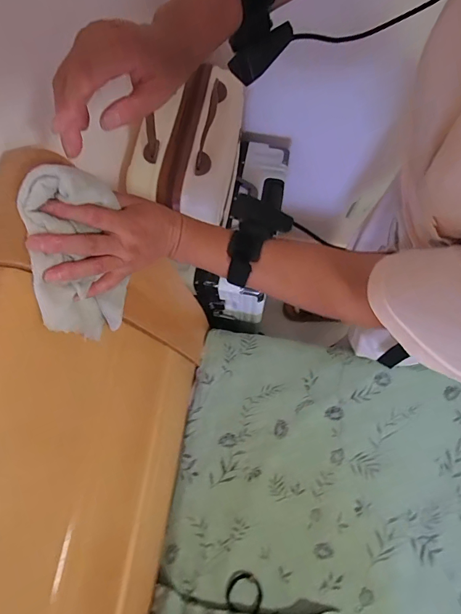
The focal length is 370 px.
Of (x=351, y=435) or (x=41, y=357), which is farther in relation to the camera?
(x=351, y=435)

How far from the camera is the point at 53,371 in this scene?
0.364m

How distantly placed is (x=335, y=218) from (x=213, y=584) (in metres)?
1.083

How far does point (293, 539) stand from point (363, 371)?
0.391 meters

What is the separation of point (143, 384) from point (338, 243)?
39.63 inches

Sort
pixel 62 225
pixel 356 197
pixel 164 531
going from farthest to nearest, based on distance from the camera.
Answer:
pixel 356 197
pixel 164 531
pixel 62 225

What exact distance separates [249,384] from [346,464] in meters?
0.273

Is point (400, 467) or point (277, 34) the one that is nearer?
point (277, 34)

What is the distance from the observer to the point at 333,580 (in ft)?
2.517

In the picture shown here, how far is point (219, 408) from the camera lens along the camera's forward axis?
854 millimetres

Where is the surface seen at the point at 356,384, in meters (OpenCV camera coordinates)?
(0.290, 0.180, 0.857)

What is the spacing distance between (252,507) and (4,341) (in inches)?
26.52

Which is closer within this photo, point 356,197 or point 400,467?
point 400,467

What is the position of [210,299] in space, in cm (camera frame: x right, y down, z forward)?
(-4.8, -1.9, 89.4)

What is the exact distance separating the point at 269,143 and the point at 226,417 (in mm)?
668

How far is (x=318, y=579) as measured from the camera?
2.519ft

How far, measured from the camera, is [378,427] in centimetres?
83.5

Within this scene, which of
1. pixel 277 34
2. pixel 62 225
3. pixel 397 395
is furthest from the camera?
pixel 397 395

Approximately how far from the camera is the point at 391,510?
801 millimetres

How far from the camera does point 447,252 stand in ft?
0.995

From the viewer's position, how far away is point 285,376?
2.867 ft

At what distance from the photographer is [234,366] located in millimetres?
884

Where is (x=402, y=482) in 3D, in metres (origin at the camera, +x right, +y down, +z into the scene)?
(0.376, 0.382, 0.811)
